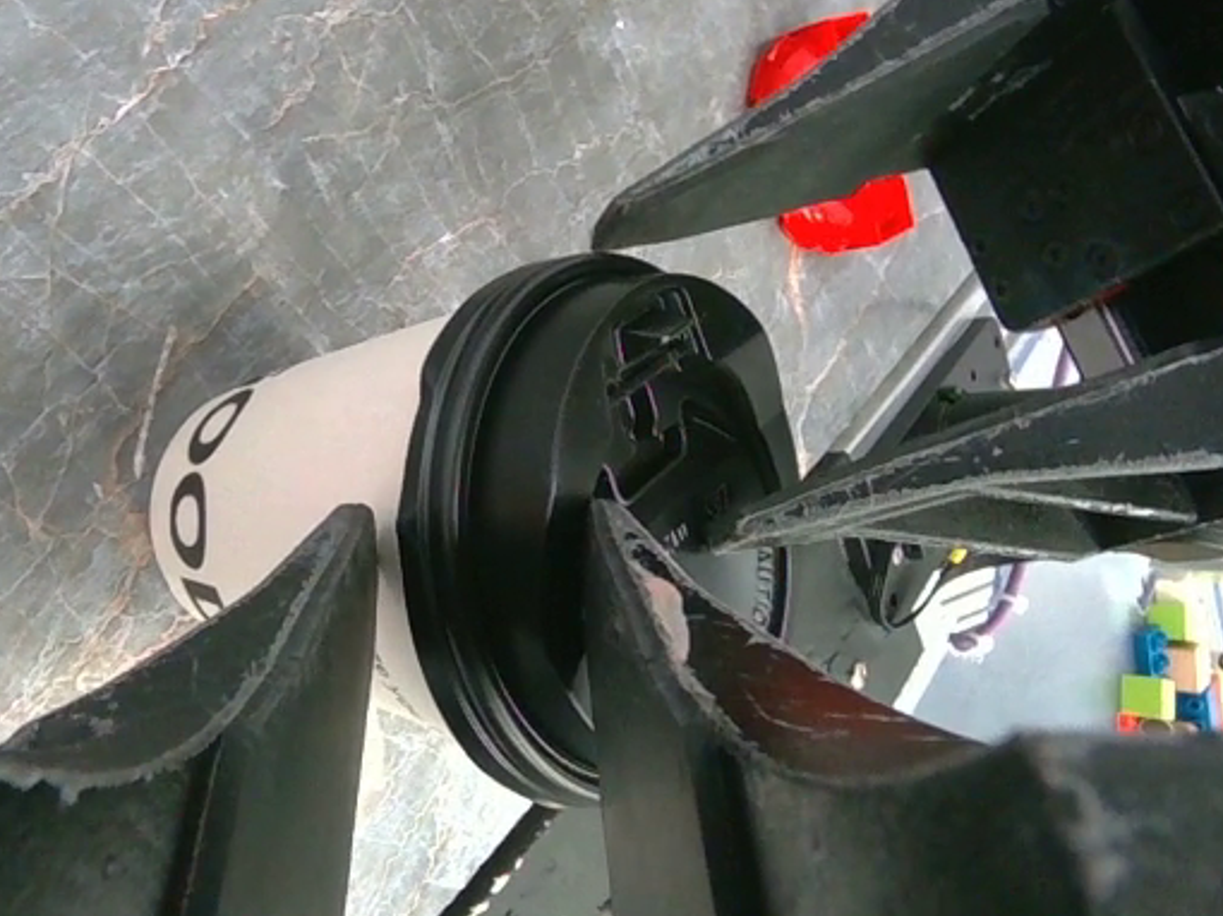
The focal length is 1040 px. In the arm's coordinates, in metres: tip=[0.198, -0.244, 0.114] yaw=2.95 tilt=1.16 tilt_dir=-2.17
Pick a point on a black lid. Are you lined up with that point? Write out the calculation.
Black lid: pixel (603, 384)
Spot straight below the gripper: (475, 528)
Gap right in the picture: about 0.013 m
Gap up in the picture: about 0.021 m
Picture right, in the arm's axes = (cos(yaw), sin(yaw)) = (cos(2.95), sin(2.95)) = (-0.982, 0.190)
Picture up, in the arm's axes = (-sin(yaw), cos(yaw)) = (-0.190, -0.982)
Move = gap right * picture right + gap up * picture up = 0.013 * (-0.982, 0.190) + 0.021 * (-0.190, -0.982) = (-0.017, -0.018) m
Goal = tip + move = (0.198, -0.244) + (-0.017, -0.018) = (0.181, -0.262) m
Length of the move = sqrt((-0.017)^2 + (-0.018)^2) = 0.025 m
Lined up (within 0.02 m)? 0.025 >= 0.02, so no
